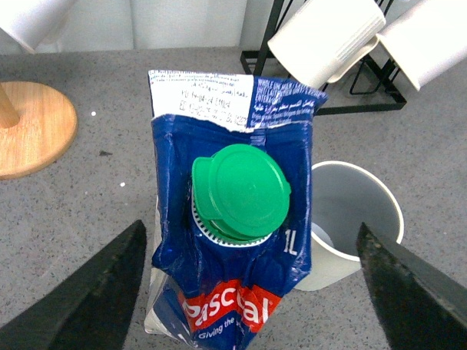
**Question:** Quick sanity check: is the cup at (352, 197) closer than 400 mm to the end effector tips? Write 1 for yes and 0 for no.
**Answer:** 1

